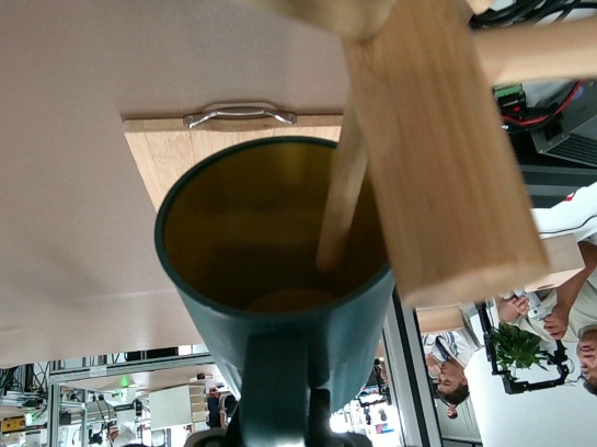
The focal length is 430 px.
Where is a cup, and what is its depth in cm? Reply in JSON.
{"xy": [287, 328], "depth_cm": 11.5}
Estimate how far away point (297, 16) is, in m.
0.075
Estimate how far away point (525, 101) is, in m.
0.493
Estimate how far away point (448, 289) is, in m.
0.066
